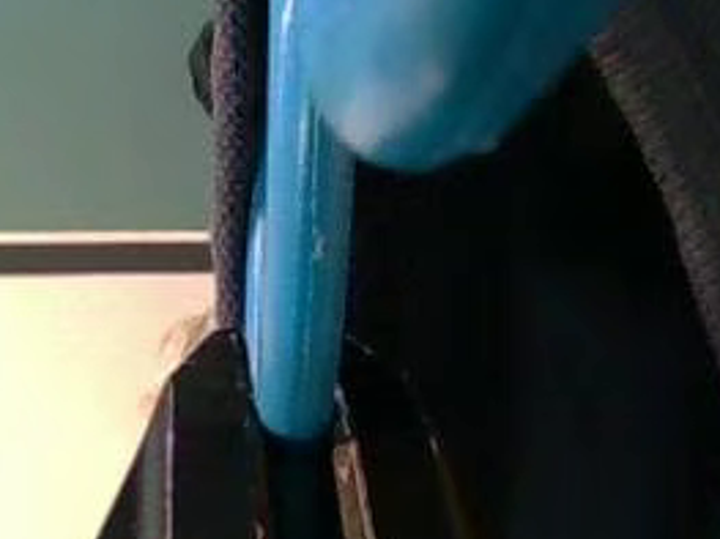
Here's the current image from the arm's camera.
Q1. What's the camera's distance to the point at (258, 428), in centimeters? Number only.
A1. 8.0

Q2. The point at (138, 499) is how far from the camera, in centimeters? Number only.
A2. 7.6

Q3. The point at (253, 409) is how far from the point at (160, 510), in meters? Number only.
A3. 0.012

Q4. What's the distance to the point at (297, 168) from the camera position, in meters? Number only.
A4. 0.073

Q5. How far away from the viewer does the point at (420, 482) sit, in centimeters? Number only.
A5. 7.7

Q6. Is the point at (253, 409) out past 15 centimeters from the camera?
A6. No

